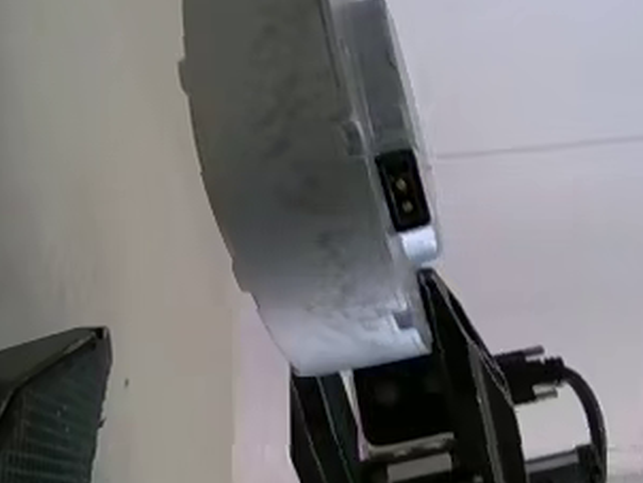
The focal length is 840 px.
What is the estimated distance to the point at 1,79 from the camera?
23.2cm

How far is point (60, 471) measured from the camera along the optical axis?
0.285 ft

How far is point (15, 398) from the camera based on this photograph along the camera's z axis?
75mm

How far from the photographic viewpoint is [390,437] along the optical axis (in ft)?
0.77

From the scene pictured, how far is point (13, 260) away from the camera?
23.2 centimetres

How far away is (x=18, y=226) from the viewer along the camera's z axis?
0.24m

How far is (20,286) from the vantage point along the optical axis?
23.5 cm

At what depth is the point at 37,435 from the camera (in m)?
0.08

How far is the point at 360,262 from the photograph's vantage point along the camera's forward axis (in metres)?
0.11
